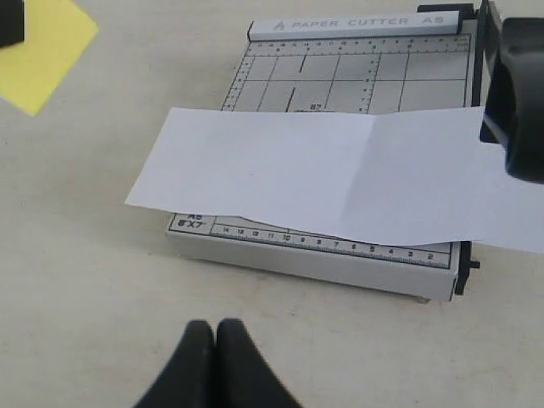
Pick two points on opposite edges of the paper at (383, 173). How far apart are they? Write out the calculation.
True size ≈ 23.7 cm
Edge pixels: (145, 164), (512, 179)
Size in the image = √((512 − 145)² + (179 − 164)²) = 367 px
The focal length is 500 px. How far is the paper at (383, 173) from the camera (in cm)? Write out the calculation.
Depth = focal length × true size ÷ size in the image = 500 × 23.7 ÷ 367 = 32.3 cm
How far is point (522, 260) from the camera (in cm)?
29.8
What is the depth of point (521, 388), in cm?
25.9
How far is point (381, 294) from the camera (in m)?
0.31
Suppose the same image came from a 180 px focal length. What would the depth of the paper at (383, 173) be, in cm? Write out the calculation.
Depth = focal length × true size ÷ size in the image = 180 × 23.7 ÷ 367 = 11.6 cm
